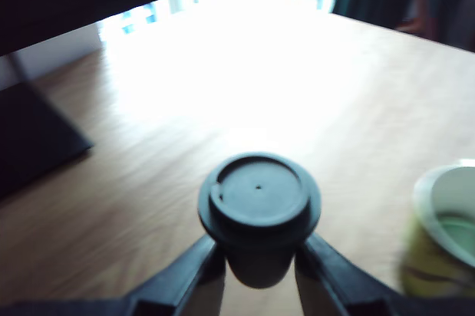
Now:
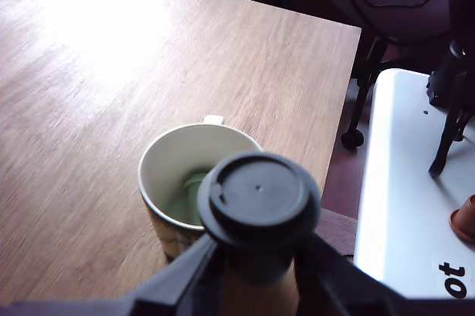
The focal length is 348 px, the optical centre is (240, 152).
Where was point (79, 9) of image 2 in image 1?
[283, 48]
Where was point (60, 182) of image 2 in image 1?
hidden
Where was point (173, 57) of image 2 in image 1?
[372, 96]
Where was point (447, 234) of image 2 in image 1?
out of view
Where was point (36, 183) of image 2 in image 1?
hidden
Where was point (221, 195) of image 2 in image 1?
moved
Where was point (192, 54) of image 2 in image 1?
[391, 95]
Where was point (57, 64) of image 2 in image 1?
[269, 94]
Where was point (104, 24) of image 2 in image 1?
[306, 62]
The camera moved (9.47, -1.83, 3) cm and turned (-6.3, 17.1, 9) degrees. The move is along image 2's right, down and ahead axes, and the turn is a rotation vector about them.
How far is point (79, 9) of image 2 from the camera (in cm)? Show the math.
Match in image 1: (283, 48)
Lens distortion: small
Without the rotation = (283, 48) rotated by (6.3, -17.1, -9) degrees = (157, 5)
Parallax in x = 157 - 79 = 78 px
Pixels from centre = 157 - 240 = -83 px
Depth = (focal length * move right - pixels from centre * move ahead) / parallax = (348 * 9.47 - (-83) * 3) / 78 = (3295.56 - (-249)) / 78 = 3544.56 / 78 = 45.4 cm
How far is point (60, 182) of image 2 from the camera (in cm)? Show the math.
Match in image 1: hidden, so can't triangulate
Depth by eye ≈ 29.4 cm
